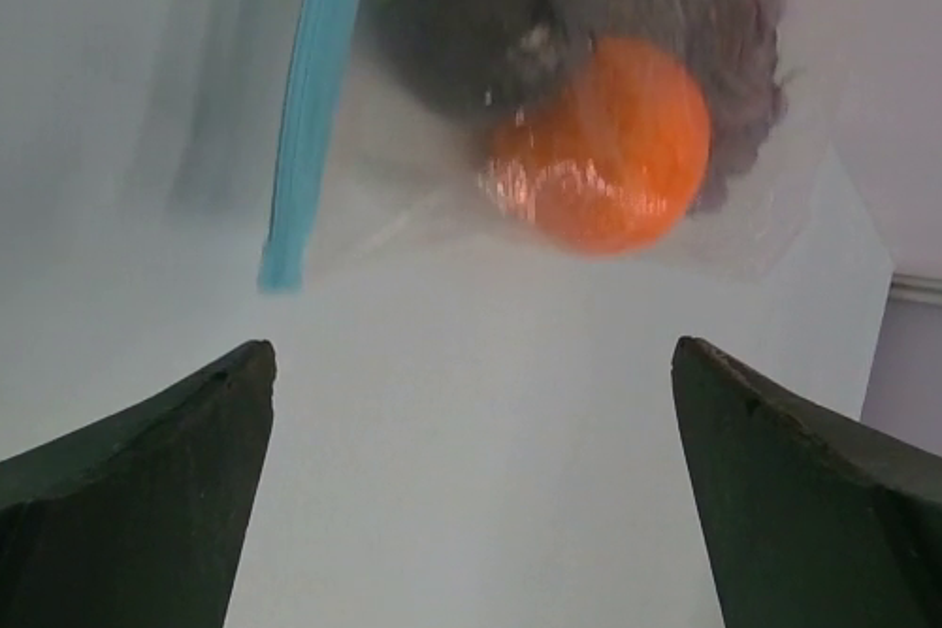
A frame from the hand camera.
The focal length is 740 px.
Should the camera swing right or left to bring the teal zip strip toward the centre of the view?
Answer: left
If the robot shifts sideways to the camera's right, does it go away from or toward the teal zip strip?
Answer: away from
